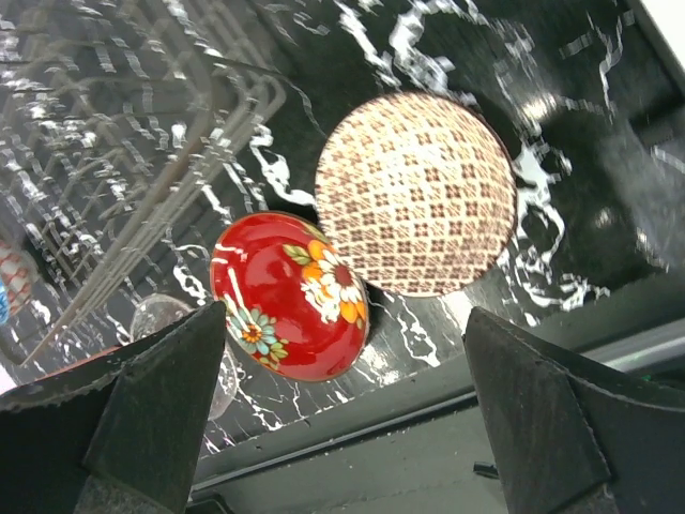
1. I'm aiming for the dish rack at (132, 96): left or right from here?
A: left
B: right
A
2. Figure out whether the beige speckled bowl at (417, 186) lies left or right of the hand.
A: left
B: right
B
3. Does the TCP fall short of the dish rack after 400 mm along its heading?
A: Yes
B: No
B
